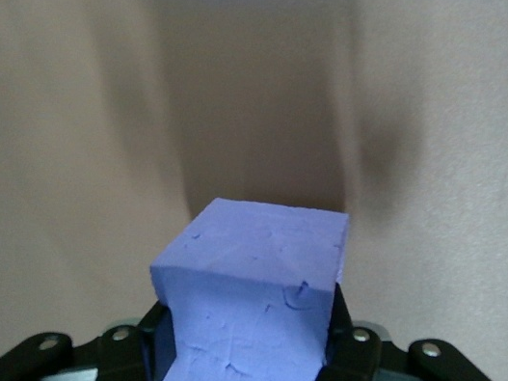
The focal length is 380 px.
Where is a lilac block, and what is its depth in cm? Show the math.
Location: (249, 275)
Opposite edges: (156, 293), (330, 313)
Span in pixels = √((330 - 156)² + (313 - 293)²) = 175 px
Actual span ≈ 5.9 cm
Distance from the camera = focal length · actual span / span in pixels = 380 · 5.9 / 175 = 12.8 cm
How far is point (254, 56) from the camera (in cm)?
15.8
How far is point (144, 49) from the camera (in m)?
0.172
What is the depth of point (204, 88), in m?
0.169
